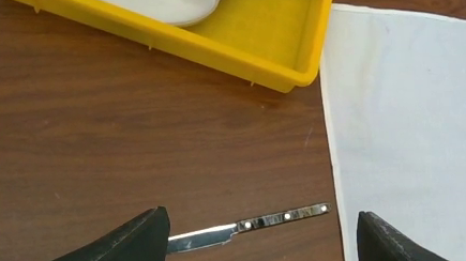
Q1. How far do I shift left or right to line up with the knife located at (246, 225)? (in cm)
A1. Left: 3.1 centimeters.

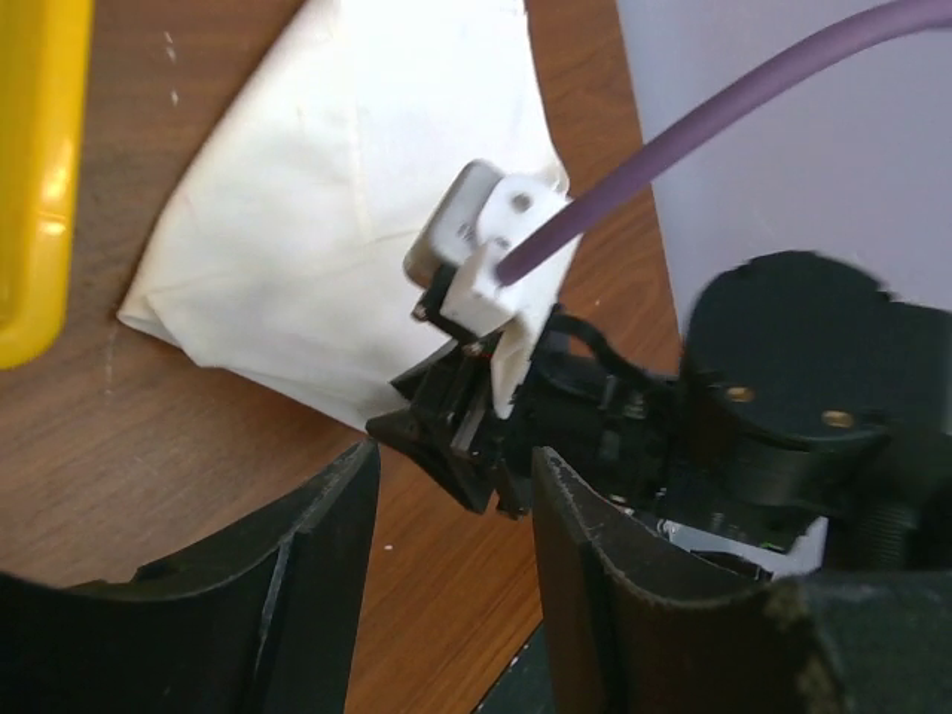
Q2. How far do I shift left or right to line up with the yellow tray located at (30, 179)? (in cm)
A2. Left: 13.0 centimeters.

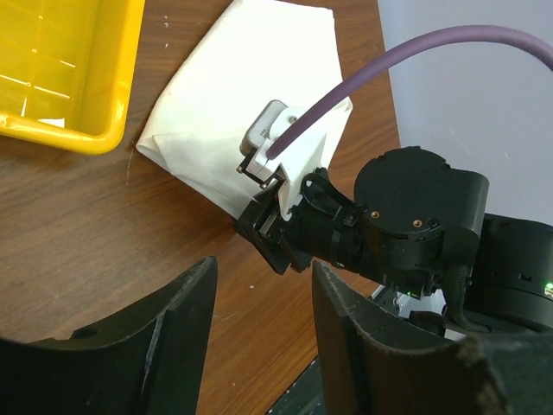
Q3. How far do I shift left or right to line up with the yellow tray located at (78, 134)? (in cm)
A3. Left: 11.8 centimeters.

